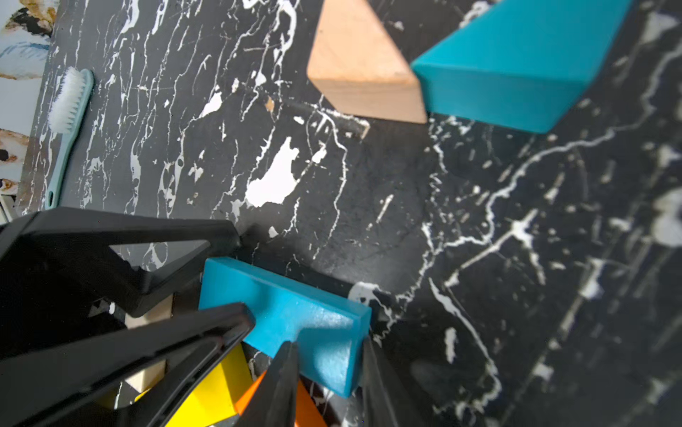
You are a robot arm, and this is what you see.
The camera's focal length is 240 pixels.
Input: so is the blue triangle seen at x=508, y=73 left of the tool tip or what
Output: no
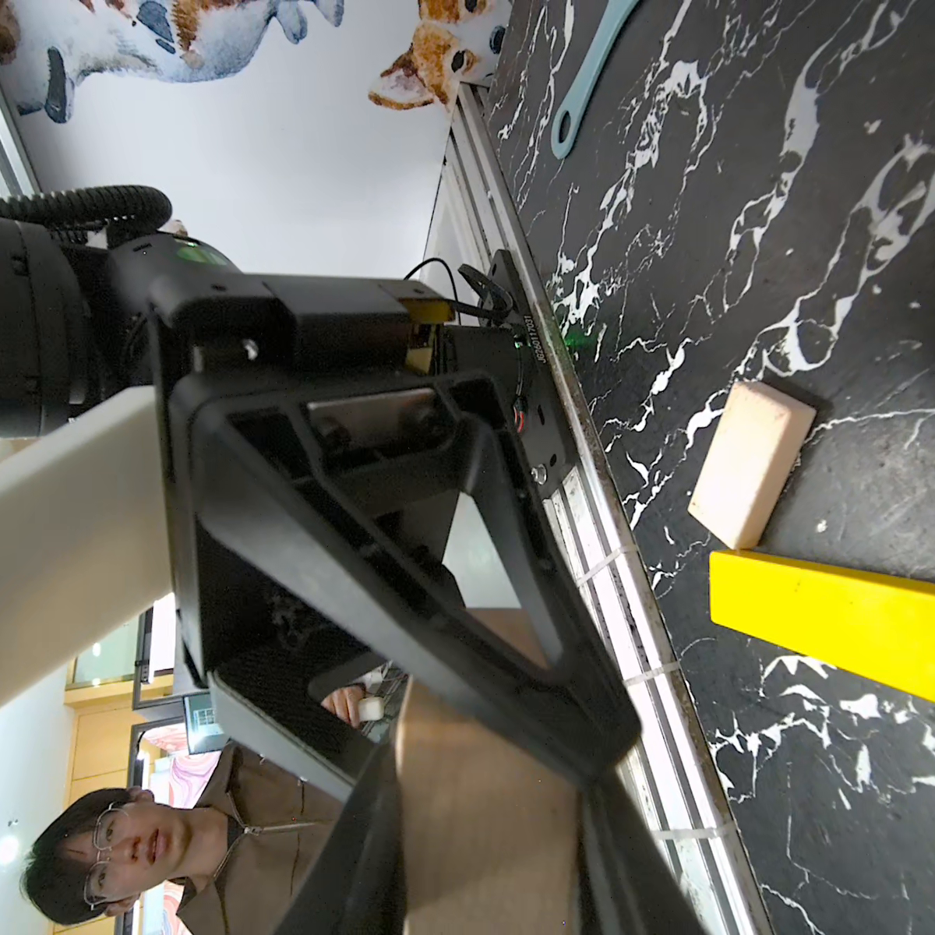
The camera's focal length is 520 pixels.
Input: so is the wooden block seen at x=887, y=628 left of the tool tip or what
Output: no
